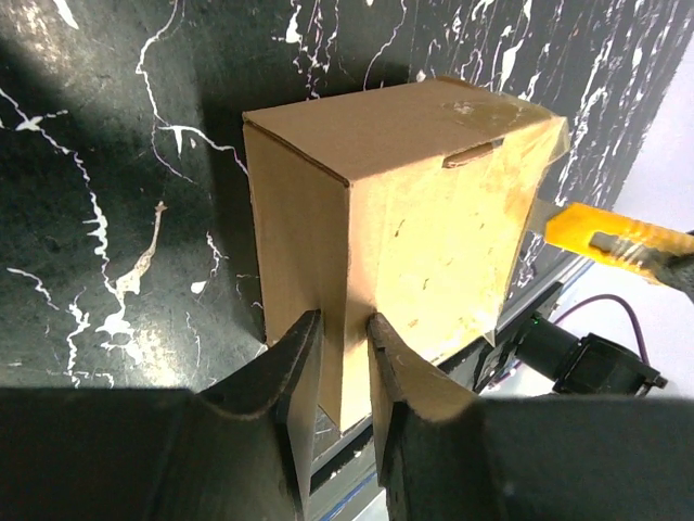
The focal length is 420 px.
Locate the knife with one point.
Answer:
[613, 237]

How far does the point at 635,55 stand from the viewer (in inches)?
15.32

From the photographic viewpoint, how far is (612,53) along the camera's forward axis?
0.344 metres

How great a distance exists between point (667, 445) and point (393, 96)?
0.155 metres

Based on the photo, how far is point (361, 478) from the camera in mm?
395

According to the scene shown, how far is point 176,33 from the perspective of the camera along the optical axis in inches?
4.59

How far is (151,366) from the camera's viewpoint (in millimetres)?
165

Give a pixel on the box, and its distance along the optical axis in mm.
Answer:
[423,239], 141 mm

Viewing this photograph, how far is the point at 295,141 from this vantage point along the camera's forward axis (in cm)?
12.4

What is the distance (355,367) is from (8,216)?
11.2 centimetres

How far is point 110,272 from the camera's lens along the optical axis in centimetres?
13.6

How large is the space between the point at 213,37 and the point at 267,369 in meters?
0.098

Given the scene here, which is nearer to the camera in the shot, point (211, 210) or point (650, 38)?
point (211, 210)

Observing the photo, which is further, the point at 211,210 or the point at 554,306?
the point at 554,306

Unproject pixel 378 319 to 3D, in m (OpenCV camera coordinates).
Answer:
(0.009, 0.017, 0.132)

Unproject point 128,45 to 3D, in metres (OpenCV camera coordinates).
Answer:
(-0.058, -0.058, 0.110)

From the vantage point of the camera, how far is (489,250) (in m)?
0.180

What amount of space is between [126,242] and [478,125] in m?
0.123

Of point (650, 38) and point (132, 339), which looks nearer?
point (132, 339)
